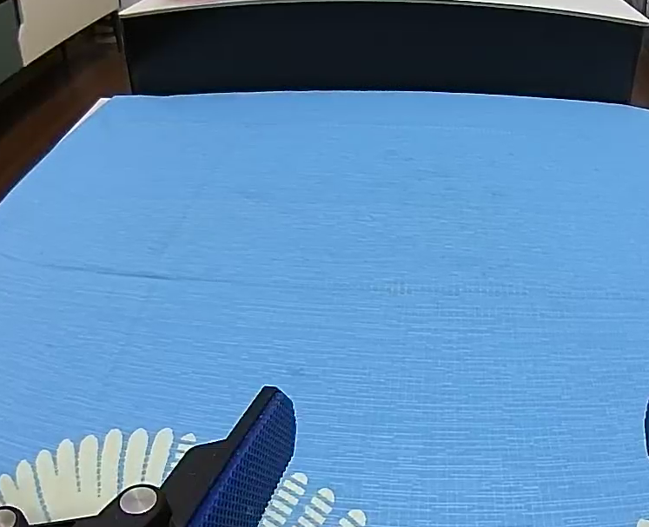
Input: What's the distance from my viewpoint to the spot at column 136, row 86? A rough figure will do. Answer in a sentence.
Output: Along the camera's viewing axis, the spot at column 136, row 86 is 60 cm out.
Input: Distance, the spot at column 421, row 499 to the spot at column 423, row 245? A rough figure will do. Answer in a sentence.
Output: A string stretched from the spot at column 421, row 499 to the spot at column 423, row 245 would measure 17 cm.
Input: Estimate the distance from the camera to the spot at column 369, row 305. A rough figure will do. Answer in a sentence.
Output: The spot at column 369, row 305 appears at a camera distance of 30 cm.
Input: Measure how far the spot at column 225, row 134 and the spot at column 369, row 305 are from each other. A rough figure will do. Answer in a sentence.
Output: The actual distance between the spot at column 225, row 134 and the spot at column 369, row 305 is close to 26 cm.
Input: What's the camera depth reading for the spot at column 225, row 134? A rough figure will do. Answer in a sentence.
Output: The image puts the spot at column 225, row 134 at a depth of 48 cm.
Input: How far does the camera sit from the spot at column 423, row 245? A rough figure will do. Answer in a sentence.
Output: The image puts the spot at column 423, row 245 at a depth of 34 cm.
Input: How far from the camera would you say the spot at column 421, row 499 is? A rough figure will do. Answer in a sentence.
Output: The spot at column 421, row 499 appears at a camera distance of 21 cm.
